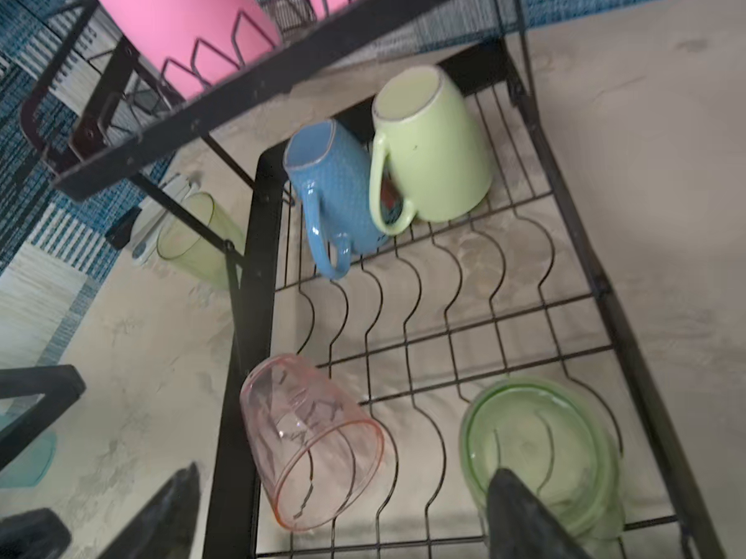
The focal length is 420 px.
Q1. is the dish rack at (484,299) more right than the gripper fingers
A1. yes

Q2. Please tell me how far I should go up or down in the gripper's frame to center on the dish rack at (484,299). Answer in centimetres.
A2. 9.0 cm down

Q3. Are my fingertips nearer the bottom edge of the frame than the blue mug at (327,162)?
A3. yes

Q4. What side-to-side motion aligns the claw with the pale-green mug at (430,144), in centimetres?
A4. 6.4 cm right

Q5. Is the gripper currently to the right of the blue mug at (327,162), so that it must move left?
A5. yes

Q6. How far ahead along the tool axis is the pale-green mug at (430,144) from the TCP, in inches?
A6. ~10.3 in

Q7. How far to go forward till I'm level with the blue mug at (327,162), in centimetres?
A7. ~27.3 cm

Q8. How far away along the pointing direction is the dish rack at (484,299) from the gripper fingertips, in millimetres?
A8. ~229 mm

